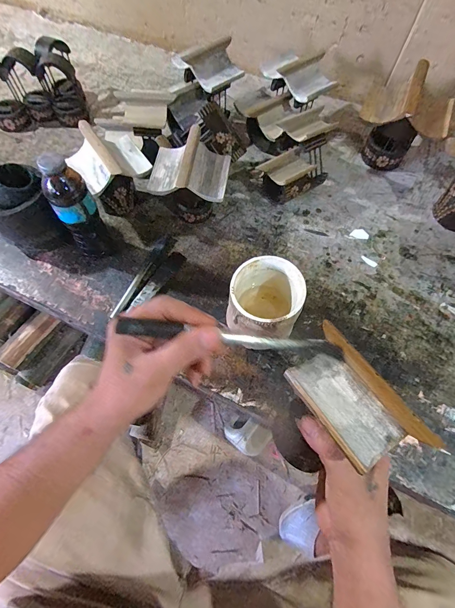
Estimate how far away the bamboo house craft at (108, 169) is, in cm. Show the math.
Opposite edges: (78, 125), (135, 196)
Real size ≈ 16.1 cm
Apparent size = sqrt((135 - 78)^2 + (196 - 125)^2) = 91 px
Focal length ≈ 310 px
Depth = focal length * real size / apparent size = 310 * 16.1 / 91 = 54.8 cm
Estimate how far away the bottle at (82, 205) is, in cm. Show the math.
Opposite edges: (43, 154), (104, 256)
Real size ≈ 18.2 cm
Apparent size = sqrt((104 - 43)^2 + (256 - 154)^2) = 119 px
Depth = focal length * real size / apparent size = 310 * 18.2 / 119 = 47.4 cm
